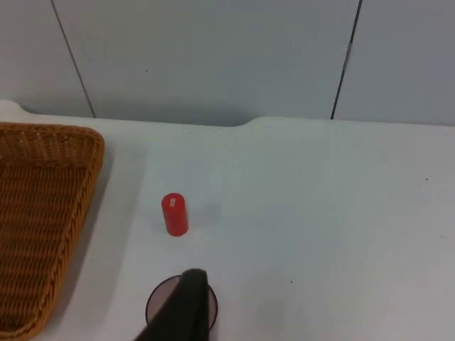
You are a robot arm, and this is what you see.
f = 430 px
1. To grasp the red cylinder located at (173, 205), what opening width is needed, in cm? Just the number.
2.8
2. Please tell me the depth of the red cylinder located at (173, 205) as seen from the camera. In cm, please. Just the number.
52.9
